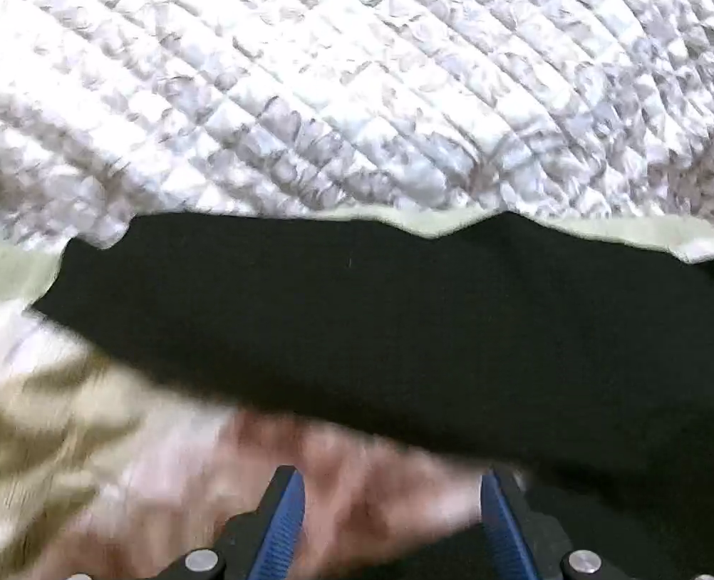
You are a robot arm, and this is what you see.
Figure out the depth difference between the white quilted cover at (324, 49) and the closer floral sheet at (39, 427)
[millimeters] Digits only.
145

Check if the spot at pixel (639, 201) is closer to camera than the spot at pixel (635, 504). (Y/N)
N

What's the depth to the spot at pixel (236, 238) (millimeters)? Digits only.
286

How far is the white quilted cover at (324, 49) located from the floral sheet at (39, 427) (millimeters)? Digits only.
327

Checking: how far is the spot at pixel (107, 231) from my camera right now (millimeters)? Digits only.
358

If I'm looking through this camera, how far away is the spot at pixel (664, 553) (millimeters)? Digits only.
128

